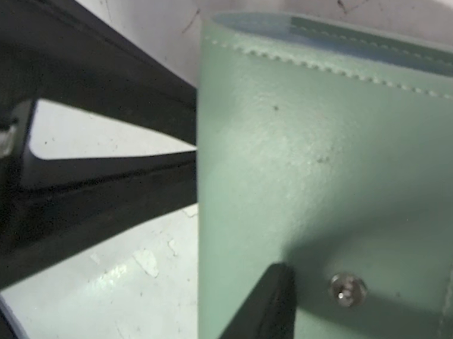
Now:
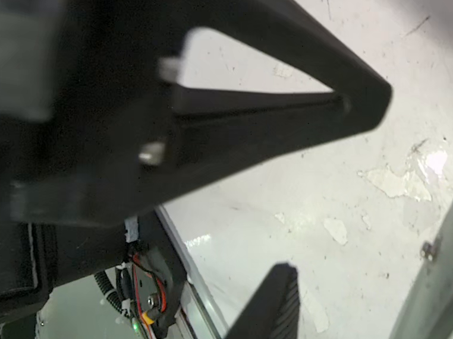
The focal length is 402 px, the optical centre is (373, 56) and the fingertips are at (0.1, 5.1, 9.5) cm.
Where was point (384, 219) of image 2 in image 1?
[187, 243]
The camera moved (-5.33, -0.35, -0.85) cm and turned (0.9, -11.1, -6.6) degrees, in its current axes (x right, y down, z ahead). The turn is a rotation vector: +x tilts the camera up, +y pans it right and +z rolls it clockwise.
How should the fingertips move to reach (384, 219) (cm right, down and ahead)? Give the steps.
Same point in image 1: (187, 243)
Lens distortion: small
Without the rotation = (187, 243) rotated by (-0.9, 11.1, 6.6) degrees = (255, 220)
Disparity in x = 255 − 384 = -129 px
Pixels from centre = 255 − 373 = -118 px
Depth = (focal length × move right − pixels from centre × move ahead) ÷ disparity = (402 × (-5.33) − (-118) × (-0.85)) ÷ (-129) = (-2142.66 − 100.3) ÷ (-129) = -2242.96 ÷ (-129) = 17.4 cm
Right of the camera ≈ 0.5 cm
Down from the camera ≈ 6.6 cm
From the fingertips = (right, down, depth) − fingertips = (0.5, 6.6, 17.4) − (0.1, 5.1, 9.5) = (0.4, 1.5, 7.9) cm
Between the fingers? no
